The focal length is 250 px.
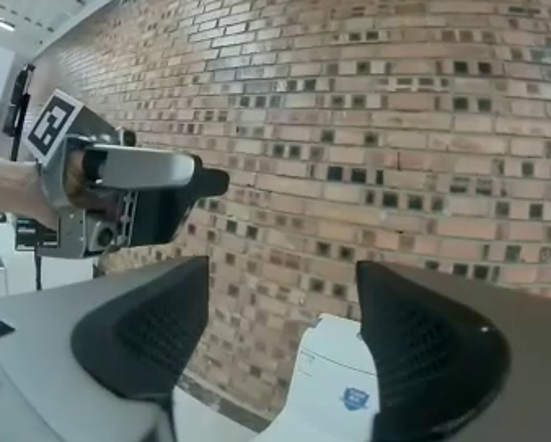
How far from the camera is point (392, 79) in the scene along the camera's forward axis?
2.096ft

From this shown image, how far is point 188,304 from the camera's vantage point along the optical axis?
99mm

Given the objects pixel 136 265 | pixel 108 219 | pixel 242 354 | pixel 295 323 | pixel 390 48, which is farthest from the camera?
pixel 136 265

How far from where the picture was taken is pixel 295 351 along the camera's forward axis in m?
0.887

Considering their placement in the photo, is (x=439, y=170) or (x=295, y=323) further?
(x=295, y=323)

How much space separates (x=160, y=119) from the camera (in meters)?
1.096

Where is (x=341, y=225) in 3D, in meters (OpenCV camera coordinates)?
(0.205, 0.020, 0.772)

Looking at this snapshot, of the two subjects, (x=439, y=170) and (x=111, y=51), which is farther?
(x=111, y=51)

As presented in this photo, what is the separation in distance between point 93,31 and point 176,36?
4.914 ft

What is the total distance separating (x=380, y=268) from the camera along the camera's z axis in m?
0.093

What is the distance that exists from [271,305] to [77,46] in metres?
2.995

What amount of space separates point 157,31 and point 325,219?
1.456 m

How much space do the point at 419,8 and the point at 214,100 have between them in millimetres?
896

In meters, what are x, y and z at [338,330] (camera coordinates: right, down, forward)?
(0.175, 0.322, 0.716)

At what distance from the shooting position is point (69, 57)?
180.1 centimetres

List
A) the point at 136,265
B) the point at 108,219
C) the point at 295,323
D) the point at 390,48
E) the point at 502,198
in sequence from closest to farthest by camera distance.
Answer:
the point at 108,219 < the point at 502,198 < the point at 390,48 < the point at 295,323 < the point at 136,265

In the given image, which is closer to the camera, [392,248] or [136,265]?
[392,248]

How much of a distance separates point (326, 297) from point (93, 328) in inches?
32.33

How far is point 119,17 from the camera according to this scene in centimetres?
132.9

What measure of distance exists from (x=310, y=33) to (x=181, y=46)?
0.735 metres

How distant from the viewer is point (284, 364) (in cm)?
91.2

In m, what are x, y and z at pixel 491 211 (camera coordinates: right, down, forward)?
(0.611, 0.016, 0.578)

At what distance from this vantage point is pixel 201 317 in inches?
4.27
